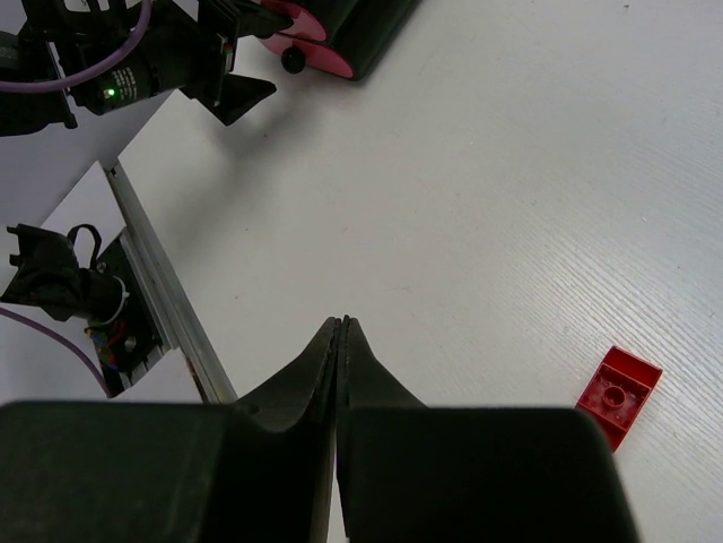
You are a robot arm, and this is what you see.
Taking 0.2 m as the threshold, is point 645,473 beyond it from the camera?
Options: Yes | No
Yes

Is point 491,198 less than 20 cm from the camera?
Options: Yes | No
No

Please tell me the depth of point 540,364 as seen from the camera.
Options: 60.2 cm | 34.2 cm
34.2 cm

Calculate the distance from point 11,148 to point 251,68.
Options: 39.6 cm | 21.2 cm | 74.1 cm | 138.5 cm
39.6 cm

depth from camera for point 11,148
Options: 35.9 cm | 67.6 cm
67.6 cm

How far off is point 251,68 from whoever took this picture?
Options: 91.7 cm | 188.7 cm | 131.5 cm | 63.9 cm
63.9 cm

